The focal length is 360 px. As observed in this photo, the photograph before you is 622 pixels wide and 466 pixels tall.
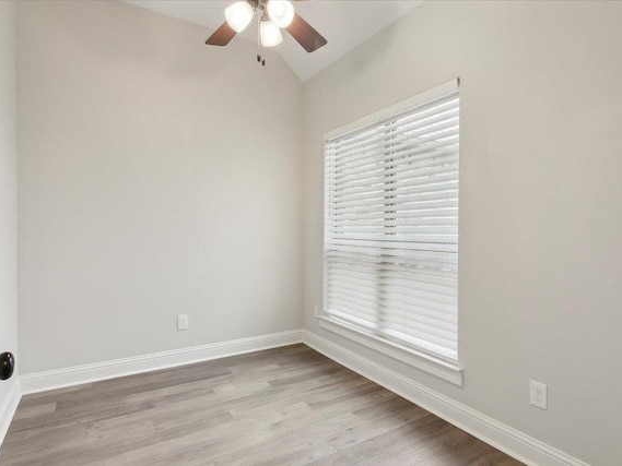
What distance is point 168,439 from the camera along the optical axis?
199 centimetres

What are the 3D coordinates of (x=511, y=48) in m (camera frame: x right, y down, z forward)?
(1.03, -0.96, 1.87)

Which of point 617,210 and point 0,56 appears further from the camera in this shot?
point 0,56

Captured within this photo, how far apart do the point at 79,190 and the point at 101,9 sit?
1.39m

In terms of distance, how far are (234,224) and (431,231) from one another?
1.78 meters

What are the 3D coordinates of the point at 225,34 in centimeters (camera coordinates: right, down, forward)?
(-54, -125, 228)

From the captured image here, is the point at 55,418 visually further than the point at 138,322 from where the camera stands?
No

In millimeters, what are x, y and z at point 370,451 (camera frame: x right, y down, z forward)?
(309, 1148, 1901)

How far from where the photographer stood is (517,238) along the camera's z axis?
1855mm

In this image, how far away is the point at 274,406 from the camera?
236 centimetres

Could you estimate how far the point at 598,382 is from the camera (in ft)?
5.12

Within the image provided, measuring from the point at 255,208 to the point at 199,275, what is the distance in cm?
79

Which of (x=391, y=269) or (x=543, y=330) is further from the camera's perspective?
(x=391, y=269)

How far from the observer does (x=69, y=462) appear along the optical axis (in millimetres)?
1805

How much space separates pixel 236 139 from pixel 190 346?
1.89 metres

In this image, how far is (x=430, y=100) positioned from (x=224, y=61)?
1923mm

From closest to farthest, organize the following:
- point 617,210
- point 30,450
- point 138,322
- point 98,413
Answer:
point 617,210 < point 30,450 < point 98,413 < point 138,322

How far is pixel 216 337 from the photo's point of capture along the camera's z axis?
3247 millimetres

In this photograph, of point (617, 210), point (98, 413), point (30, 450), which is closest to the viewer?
point (617, 210)

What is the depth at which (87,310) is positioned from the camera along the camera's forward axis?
273 cm

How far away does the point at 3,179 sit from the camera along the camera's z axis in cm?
215

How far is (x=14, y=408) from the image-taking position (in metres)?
2.29

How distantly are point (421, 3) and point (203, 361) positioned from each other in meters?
3.18
